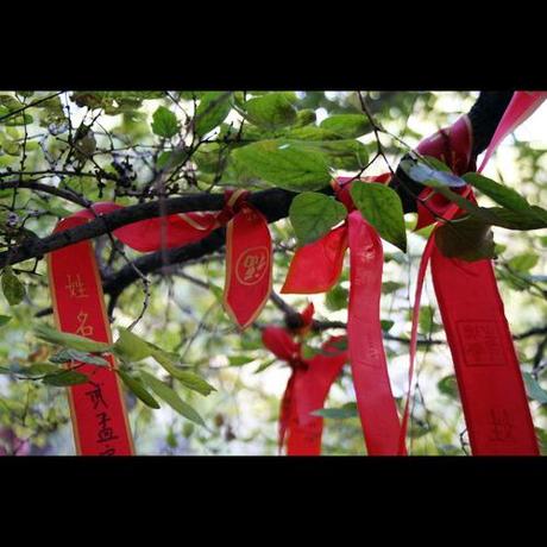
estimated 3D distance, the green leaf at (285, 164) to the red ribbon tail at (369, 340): 0.3 metres
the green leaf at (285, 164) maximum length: 0.1 metres
